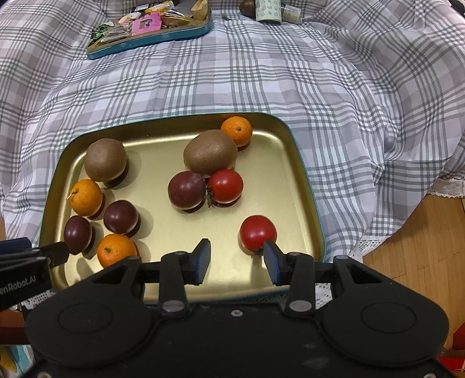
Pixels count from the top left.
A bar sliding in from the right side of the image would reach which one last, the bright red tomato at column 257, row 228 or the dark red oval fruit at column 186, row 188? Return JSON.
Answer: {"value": "the dark red oval fruit"}
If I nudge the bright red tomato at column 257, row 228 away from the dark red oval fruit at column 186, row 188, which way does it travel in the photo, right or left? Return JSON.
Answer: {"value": "right"}
